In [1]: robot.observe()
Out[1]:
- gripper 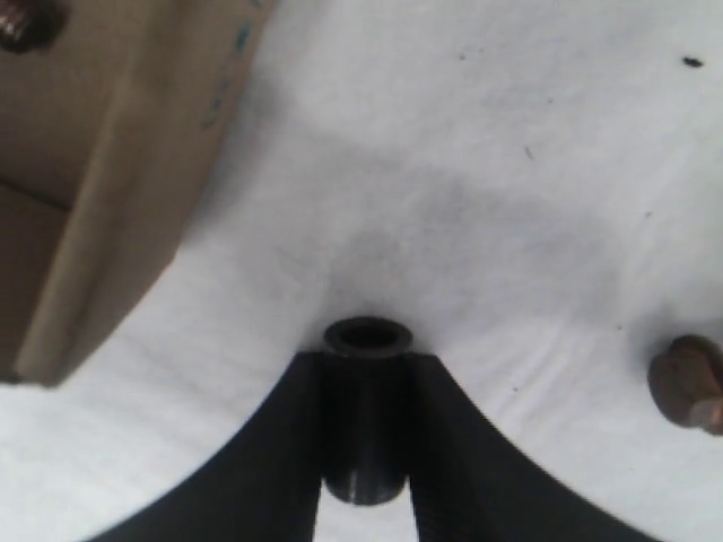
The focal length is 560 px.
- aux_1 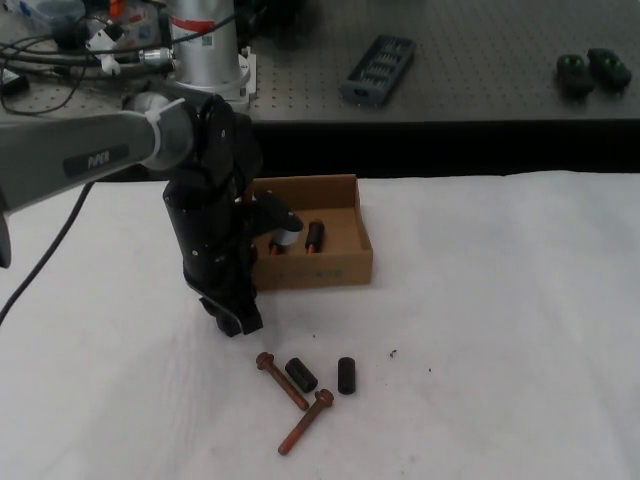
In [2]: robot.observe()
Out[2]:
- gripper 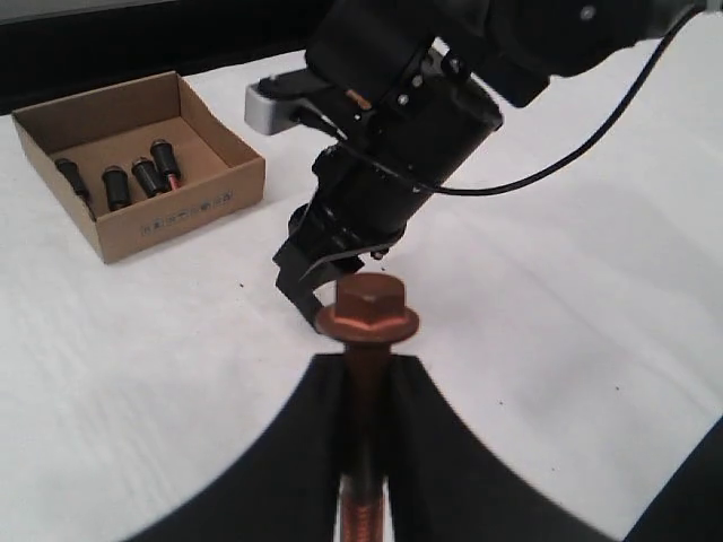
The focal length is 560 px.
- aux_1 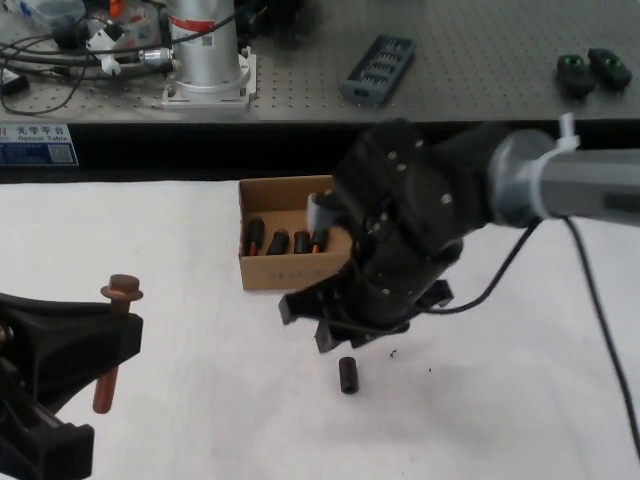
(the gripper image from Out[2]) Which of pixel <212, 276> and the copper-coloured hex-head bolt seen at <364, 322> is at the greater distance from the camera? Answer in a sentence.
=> The more distant is pixel <212, 276>.
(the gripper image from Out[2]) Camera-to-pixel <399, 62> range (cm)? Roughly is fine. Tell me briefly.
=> Maybe 28 cm.
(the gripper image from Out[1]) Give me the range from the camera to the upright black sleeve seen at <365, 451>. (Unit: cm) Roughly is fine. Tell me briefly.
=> About 10 cm.
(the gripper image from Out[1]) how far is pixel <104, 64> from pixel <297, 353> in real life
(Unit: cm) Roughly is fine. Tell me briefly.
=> About 7 cm.
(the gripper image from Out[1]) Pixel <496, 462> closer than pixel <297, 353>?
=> yes
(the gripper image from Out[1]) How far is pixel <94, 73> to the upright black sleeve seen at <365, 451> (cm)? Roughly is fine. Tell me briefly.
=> Close to 9 cm.
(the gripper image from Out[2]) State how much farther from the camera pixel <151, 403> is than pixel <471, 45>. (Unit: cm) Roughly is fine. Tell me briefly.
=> 14 cm more distance.
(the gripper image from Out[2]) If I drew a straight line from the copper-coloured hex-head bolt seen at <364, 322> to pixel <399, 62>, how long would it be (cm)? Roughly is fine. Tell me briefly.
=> About 21 cm, straight-line.
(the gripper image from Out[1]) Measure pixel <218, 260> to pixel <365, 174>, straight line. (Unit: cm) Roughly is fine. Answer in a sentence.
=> They're about 3 cm apart.
